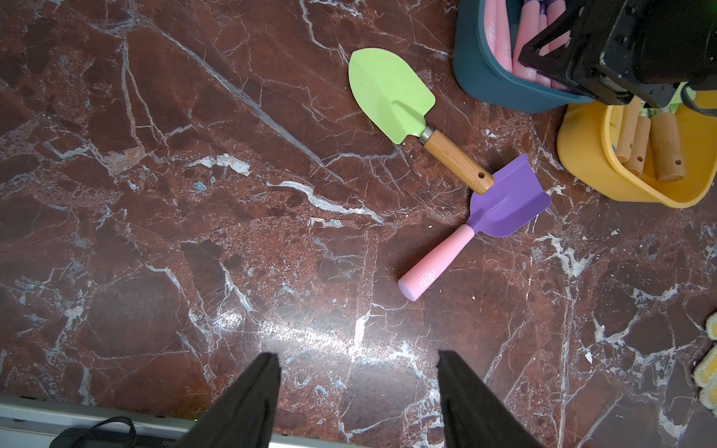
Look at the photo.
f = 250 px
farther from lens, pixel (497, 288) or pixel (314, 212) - Pixel (497, 288)
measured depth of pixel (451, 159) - 26.3cm
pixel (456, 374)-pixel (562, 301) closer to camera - Pixel (456, 374)
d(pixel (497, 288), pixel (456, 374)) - 26.8cm
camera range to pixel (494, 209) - 29.5cm
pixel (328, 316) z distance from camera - 26.6cm
